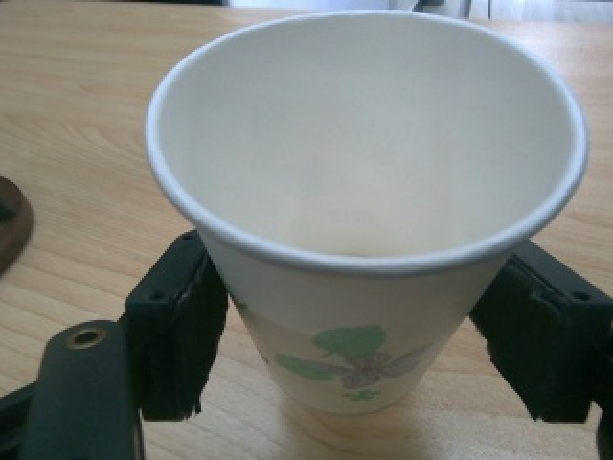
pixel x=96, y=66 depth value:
38 centimetres
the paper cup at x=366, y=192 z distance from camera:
11 centimetres
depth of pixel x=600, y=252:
18 centimetres
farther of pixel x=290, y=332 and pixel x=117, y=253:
pixel x=117, y=253
